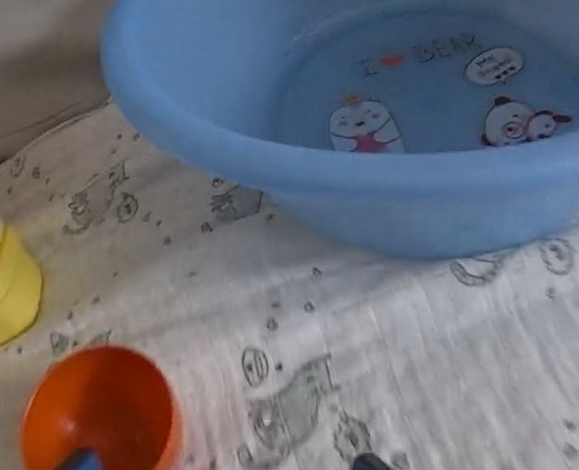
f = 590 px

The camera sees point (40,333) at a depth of 287 mm.
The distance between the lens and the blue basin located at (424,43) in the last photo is 334 mm.
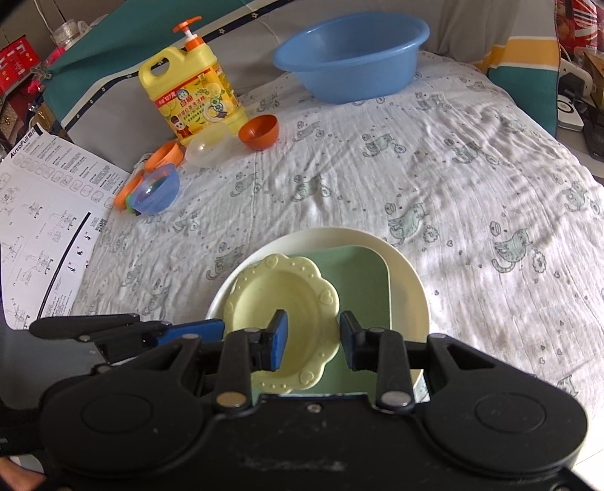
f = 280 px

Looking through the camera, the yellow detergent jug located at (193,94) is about 422 mm away.
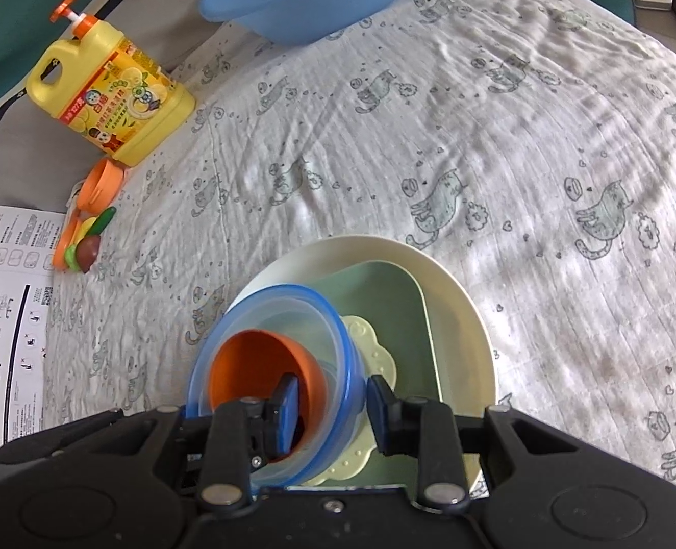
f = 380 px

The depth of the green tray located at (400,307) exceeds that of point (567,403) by 46 mm.
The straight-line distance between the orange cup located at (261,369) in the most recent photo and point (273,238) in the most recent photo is 138 mm.
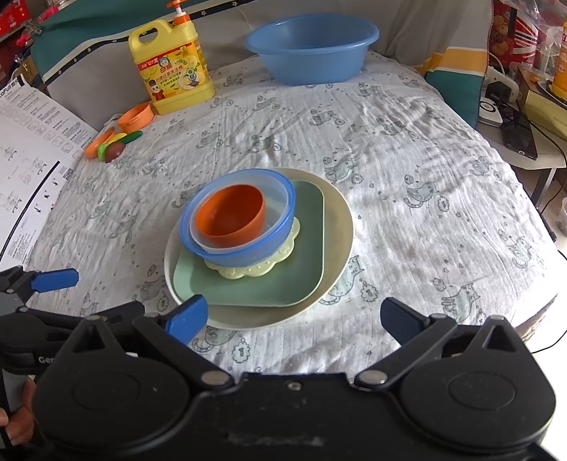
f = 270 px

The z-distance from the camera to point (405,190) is 270 mm.
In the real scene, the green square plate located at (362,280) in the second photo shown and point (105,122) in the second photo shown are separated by 845 mm, point to point.
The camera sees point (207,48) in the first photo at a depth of 296 mm.
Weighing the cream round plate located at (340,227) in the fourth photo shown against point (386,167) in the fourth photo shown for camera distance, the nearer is the cream round plate located at (340,227) in the fourth photo shown.
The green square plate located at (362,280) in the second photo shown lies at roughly 214 mm from the camera.
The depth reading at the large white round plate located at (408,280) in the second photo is 192 mm.
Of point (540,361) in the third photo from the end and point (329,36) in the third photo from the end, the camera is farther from point (329,36) in the third photo from the end.
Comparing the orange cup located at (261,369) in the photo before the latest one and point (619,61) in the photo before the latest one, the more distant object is point (619,61) in the photo before the latest one.
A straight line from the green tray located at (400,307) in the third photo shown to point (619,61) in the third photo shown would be 247 mm long.
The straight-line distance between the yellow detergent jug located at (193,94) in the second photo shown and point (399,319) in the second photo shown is 492 mm.
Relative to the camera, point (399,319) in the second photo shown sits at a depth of 180 mm.
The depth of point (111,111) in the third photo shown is 404 mm.
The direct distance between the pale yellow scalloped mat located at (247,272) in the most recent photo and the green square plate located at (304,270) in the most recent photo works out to 49 mm.
